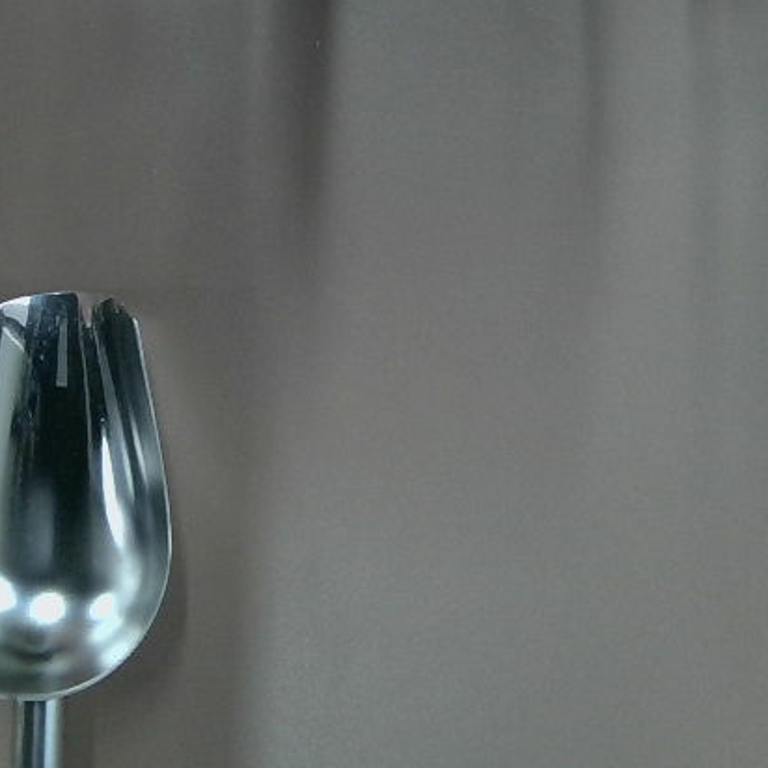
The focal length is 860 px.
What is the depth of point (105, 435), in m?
0.33
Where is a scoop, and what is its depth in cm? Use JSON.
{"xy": [40, 506], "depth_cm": 32.1}
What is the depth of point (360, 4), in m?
0.35
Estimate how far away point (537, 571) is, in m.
0.34
